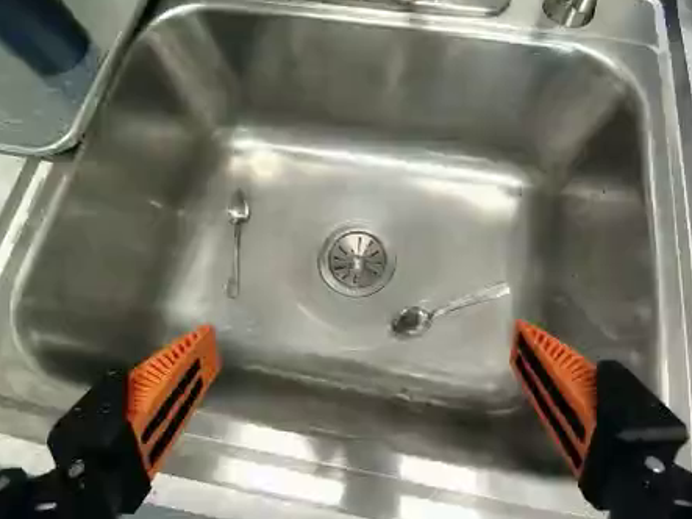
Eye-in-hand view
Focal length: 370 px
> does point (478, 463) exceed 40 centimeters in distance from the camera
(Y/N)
N
